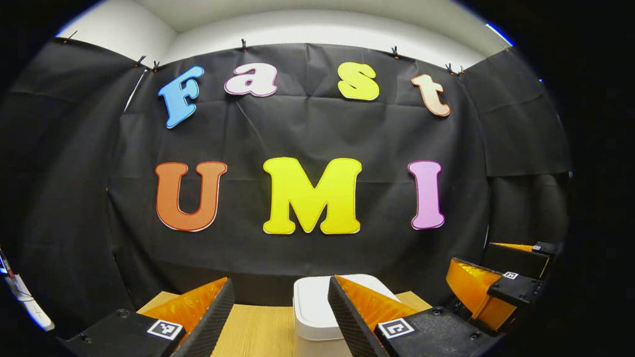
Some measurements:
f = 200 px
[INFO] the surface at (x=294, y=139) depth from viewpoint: 72.6 centimetres.
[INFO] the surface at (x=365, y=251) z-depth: 67.9 centimetres.
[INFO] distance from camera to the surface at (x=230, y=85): 71.2 centimetres.
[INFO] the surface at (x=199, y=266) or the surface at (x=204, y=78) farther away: The surface at (x=204, y=78).
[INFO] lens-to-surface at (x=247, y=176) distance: 68.0 centimetres.
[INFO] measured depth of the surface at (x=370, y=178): 72.7 centimetres.
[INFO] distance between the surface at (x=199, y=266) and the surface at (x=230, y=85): 85.0 centimetres.
